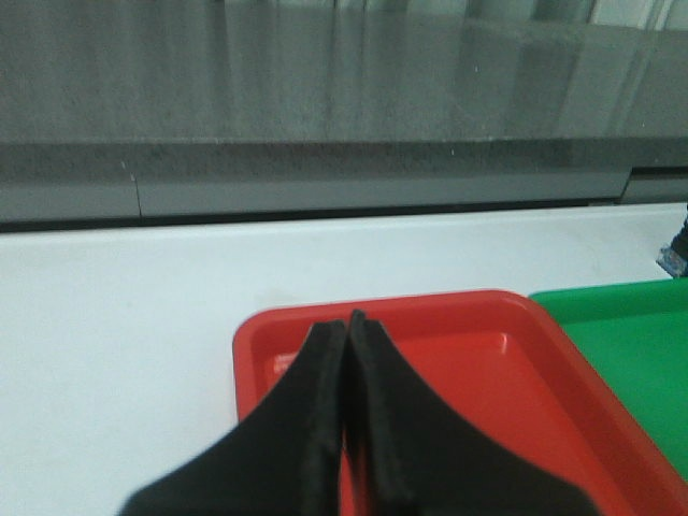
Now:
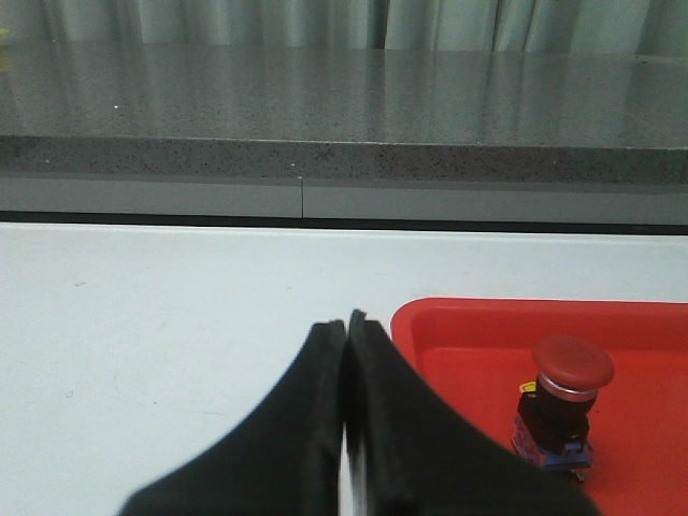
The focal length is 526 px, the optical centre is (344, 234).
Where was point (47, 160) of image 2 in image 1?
out of view
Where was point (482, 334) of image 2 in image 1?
hidden
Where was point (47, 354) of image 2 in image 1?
out of view
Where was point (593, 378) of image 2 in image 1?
hidden
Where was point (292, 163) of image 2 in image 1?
[123, 164]
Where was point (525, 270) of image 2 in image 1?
[359, 259]
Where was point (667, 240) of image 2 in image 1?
[478, 217]
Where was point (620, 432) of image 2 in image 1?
hidden
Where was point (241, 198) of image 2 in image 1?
[67, 199]
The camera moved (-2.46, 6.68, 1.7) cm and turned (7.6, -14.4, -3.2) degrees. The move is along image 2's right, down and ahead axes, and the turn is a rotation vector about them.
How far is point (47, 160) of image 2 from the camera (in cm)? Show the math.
In image 1: out of view, so can't triangulate
Depth by eye ≈ 53.8 cm
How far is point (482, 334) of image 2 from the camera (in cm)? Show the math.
In image 1: hidden, so can't triangulate
Depth by eye ≈ 38.8 cm
